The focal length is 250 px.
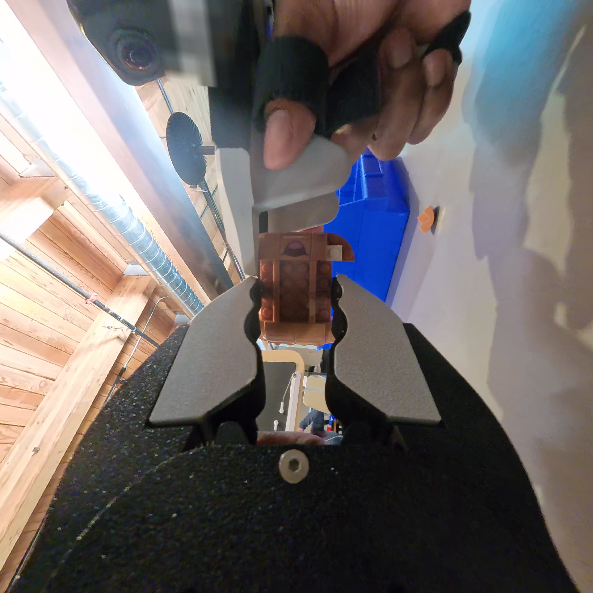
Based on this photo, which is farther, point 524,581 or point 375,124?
point 375,124

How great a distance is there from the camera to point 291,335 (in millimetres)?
130

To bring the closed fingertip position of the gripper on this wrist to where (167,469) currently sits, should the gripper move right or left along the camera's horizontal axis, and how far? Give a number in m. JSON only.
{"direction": "left", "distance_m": 0.025}

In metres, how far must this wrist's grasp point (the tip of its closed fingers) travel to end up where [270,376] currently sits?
0.58

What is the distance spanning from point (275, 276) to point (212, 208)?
4.60 metres

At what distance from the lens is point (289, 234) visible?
0.417 ft

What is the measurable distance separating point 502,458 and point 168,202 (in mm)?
2984

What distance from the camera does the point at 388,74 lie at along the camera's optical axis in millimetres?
119

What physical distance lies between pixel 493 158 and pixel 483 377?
0.11 metres

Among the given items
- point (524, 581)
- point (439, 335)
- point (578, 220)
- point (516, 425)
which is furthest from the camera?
point (439, 335)

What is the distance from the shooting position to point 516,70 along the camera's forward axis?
0.382 feet

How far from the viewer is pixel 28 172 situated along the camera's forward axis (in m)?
2.02

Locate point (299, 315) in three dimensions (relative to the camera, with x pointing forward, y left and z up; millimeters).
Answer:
(130, -1, -10)

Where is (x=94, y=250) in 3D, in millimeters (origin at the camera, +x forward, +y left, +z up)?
(2672, 2171, 493)

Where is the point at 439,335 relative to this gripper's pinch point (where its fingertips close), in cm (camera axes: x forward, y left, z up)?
(3.5, -10.4, -3.8)

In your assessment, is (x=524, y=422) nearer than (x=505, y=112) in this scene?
Yes

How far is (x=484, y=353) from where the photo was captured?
126 mm

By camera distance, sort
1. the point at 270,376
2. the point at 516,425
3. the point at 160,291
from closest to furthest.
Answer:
the point at 516,425 < the point at 270,376 < the point at 160,291

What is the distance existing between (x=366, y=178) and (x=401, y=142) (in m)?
0.17

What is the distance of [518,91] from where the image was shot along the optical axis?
11.4 centimetres

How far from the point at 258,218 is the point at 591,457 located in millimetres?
142

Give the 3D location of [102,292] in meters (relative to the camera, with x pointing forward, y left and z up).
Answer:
(2.795, 2.177, 0.040)

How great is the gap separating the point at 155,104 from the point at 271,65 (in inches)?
166.48

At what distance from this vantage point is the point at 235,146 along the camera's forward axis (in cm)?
10.3

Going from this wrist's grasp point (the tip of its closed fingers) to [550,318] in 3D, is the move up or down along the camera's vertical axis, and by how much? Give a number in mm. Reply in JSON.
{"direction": "down", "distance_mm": 18}

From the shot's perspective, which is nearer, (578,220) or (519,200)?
(578,220)

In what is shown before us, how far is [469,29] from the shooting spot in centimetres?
16.4
